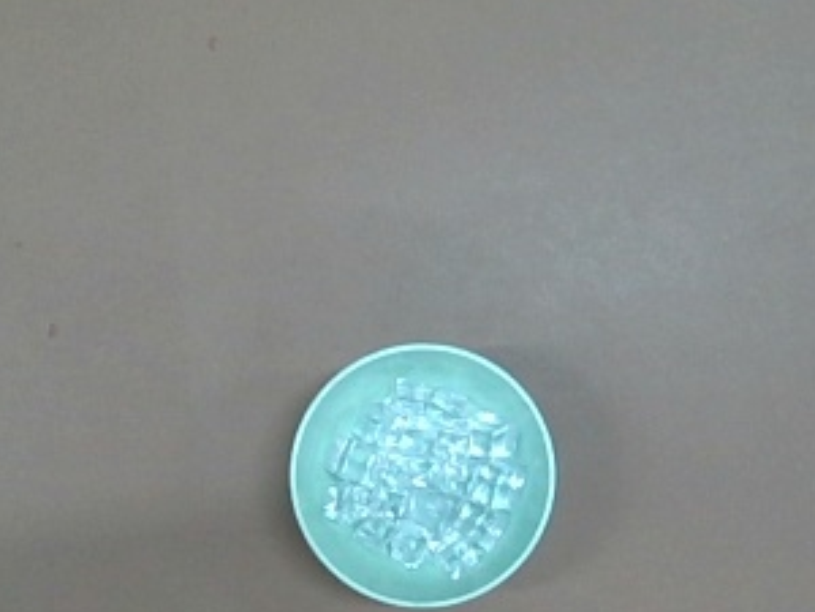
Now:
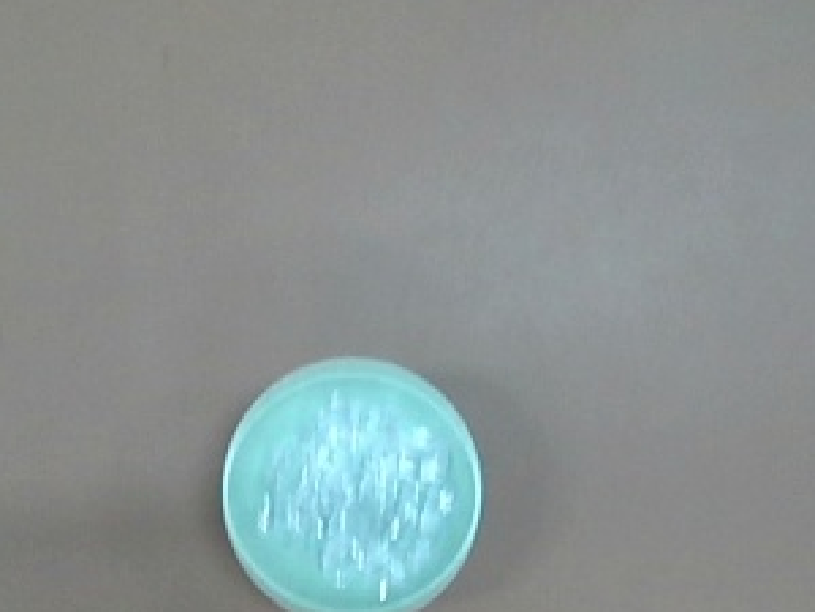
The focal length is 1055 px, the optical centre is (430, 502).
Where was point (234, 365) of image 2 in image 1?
[297, 353]
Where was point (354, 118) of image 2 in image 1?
[409, 96]
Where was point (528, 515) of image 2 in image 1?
[599, 493]
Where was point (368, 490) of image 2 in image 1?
[437, 475]
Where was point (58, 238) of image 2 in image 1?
[115, 231]
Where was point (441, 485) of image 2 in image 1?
[512, 466]
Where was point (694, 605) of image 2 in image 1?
[772, 578]
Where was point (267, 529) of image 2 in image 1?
[336, 516]
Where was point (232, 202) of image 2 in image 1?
[288, 187]
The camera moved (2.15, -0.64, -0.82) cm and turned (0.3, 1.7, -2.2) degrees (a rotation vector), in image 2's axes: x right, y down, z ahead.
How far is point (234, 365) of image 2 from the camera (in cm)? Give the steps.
Match in image 1: (297, 353)
Lens distortion: small
Without the rotation = (297, 353) rotated by (-0.3, -1.7, 2.2) degrees = (271, 352)
Disparity in x = 271 - 234 = 37 px
Pixels from centre = 271 - 430 = -159 px
Depth = (focal length × move right - pixels from centre × move ahead) / disparity = (1055 × 2.15 - (-159) × (-0.82)) / 37 = (2268.25 - 130.38) / 37 = 2137.87 / 37 = 57.8 cm
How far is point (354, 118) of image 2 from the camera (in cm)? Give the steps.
Match in image 1: (409, 96)
Lens distortion: small
Without the rotation = (409, 96) rotated by (-0.3, -1.7, 2.2) degrees = (393, 101)
Disparity in x = 393 - 354 = 39 px
Pixels from centre = 393 - 430 = -37 px
Depth = (focal length × move right - pixels from centre × move ahead) / disparity = (1055 × 2.15 - (-37) × (-0.82)) / 39 = (2268.25 - 30.34) / 39 = 2237.91 / 39 = 57.4 cm
